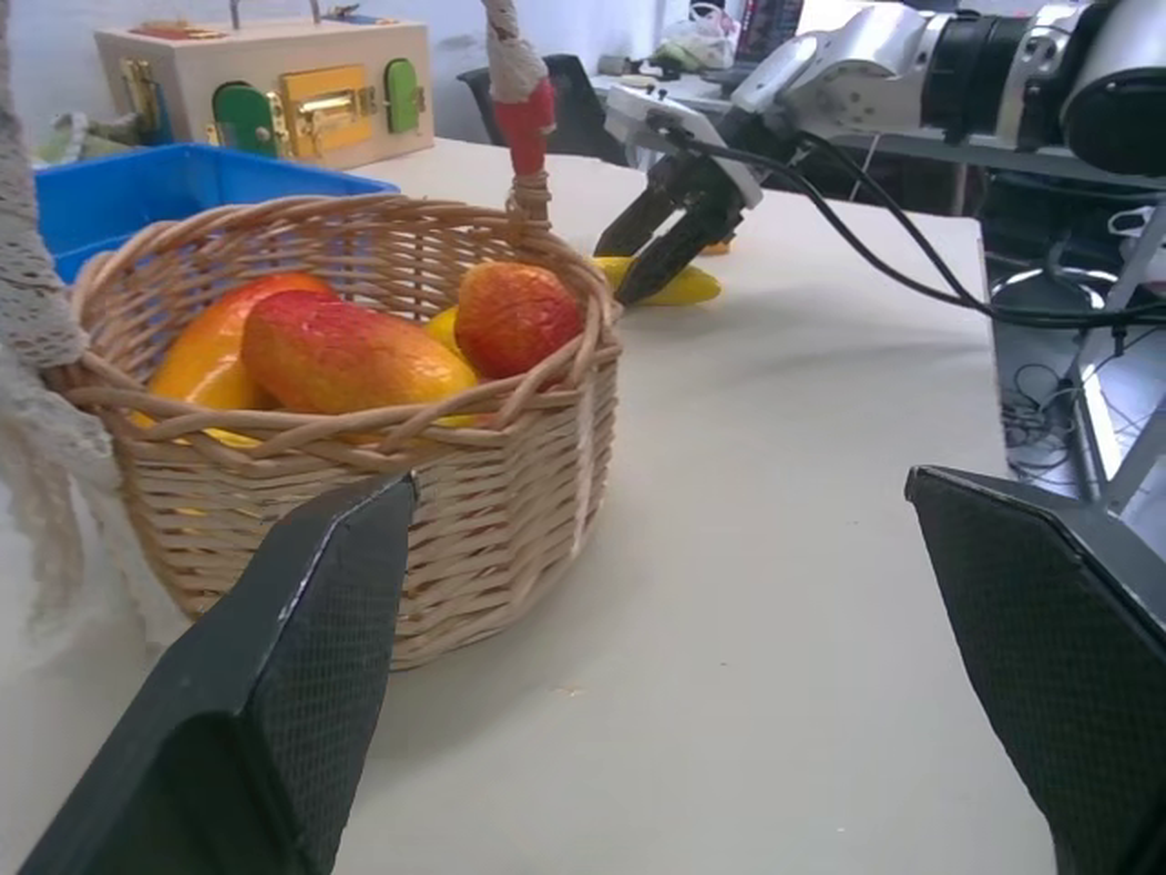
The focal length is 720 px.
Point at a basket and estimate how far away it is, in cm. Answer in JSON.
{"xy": [512, 483], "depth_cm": 21.3}
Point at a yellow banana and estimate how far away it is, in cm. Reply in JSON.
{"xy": [695, 287], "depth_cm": 48.1}
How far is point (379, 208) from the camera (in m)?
0.330
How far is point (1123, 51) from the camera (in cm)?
32.7
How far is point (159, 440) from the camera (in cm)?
18.1
